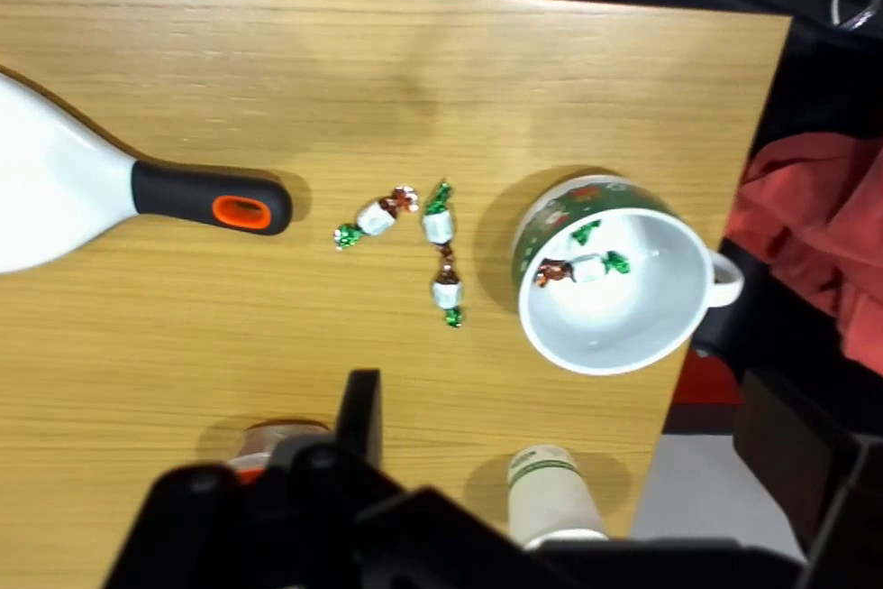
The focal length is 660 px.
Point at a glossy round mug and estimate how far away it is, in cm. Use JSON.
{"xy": [618, 323], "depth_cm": 47.5}
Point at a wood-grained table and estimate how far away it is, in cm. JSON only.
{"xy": [77, 372], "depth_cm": 52.5}
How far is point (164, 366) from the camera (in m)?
0.52
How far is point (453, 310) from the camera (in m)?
0.50
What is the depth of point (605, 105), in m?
0.43
